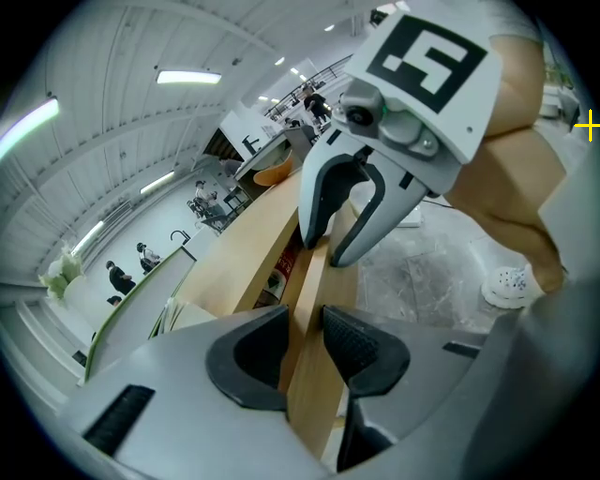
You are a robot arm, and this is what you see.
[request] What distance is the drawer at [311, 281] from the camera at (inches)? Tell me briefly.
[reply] Looks like 4.4 inches.
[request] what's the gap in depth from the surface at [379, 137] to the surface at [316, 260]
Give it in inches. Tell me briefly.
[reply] The gap is 1.9 inches.
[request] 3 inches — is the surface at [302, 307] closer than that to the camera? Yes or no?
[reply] No
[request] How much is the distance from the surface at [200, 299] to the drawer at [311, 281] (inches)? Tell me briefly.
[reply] The distance is about 5.9 inches.
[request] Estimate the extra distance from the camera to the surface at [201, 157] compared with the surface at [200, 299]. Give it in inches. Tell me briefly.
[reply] My estimate is 150.0 inches.
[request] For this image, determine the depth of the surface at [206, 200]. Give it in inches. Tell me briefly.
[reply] Roughly 120.5 inches.
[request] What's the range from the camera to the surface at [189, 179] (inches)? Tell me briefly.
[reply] It's roughly 150.3 inches from the lens.
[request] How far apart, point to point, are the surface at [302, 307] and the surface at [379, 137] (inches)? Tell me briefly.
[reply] They're about 5.3 inches apart.
